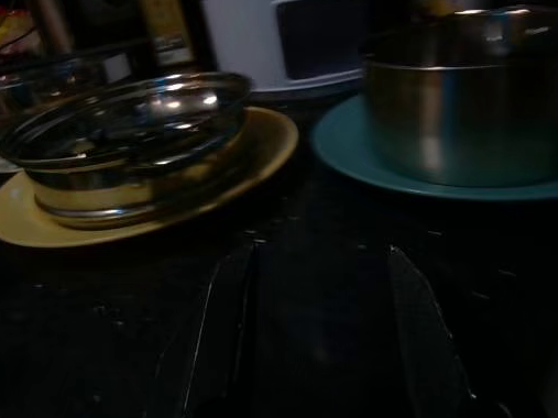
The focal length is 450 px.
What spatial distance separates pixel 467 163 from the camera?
0.760 feet

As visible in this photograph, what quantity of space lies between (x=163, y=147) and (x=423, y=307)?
18.5cm

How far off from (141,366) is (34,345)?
2.44 inches

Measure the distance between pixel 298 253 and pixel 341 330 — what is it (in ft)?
0.191

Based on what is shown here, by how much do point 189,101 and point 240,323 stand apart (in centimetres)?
28.9

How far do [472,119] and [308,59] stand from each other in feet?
0.849

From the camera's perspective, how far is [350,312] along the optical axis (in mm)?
188

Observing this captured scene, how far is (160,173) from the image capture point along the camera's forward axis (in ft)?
0.807

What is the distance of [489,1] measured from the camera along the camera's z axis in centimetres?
45.8

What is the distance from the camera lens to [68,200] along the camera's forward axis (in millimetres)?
261

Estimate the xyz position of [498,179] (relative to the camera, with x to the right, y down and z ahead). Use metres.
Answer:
(0.115, -0.015, 0.229)

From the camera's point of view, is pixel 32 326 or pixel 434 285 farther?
pixel 32 326

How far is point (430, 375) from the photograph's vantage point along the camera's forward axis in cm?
7.8

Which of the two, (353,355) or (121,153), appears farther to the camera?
(121,153)

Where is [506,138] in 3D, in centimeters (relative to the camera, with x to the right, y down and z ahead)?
(11.4, -3.6, 21.8)

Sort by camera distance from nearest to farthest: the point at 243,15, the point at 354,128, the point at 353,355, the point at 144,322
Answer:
the point at 353,355, the point at 144,322, the point at 354,128, the point at 243,15

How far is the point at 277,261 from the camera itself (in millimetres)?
228

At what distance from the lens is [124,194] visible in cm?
24.9

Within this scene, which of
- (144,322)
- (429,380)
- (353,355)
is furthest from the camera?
(144,322)

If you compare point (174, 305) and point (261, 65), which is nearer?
point (174, 305)

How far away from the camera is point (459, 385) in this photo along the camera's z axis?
69 mm

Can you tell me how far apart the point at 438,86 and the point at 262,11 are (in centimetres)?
26.2

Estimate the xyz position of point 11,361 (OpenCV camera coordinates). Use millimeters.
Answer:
(-120, 69, 203)
